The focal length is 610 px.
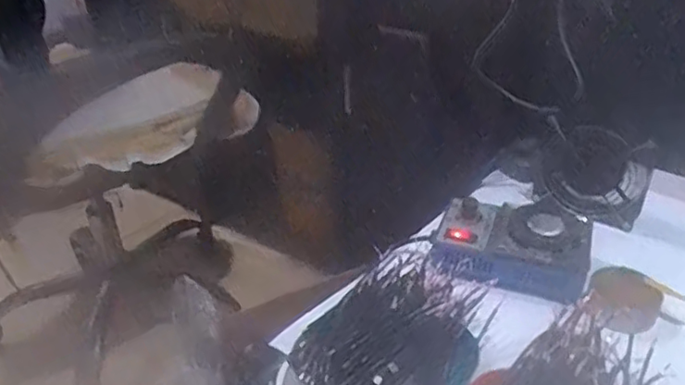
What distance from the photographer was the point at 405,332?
20.21 inches

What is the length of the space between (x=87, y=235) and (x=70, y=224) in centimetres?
5.6

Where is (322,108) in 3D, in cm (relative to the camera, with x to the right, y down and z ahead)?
(-4.3, -18.2, 133.3)

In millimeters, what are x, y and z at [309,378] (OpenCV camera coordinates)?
(-26, 147, 484)

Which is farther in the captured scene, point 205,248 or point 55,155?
point 205,248

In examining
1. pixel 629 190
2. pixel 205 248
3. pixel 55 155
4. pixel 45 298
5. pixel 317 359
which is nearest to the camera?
pixel 317 359

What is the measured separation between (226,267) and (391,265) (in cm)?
95.2

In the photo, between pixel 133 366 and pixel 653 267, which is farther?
pixel 133 366

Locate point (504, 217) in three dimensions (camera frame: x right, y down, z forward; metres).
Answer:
(0.170, 0.027, 0.644)

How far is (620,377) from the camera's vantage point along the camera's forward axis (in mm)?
463

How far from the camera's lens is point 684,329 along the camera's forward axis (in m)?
0.569

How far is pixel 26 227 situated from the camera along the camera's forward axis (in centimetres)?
125.8

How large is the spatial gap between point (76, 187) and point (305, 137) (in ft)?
1.779

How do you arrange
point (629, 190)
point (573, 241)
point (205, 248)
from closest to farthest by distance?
point (573, 241) < point (629, 190) < point (205, 248)

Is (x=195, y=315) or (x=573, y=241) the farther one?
(x=195, y=315)

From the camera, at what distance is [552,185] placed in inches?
29.39

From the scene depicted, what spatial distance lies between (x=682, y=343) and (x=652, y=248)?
11.1cm

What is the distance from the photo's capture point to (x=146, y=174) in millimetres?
1398

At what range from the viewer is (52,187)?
94.4 centimetres

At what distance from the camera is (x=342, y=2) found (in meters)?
1.082

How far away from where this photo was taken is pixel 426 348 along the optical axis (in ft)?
1.656

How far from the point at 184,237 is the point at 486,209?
965mm

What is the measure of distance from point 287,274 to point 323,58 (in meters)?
0.581
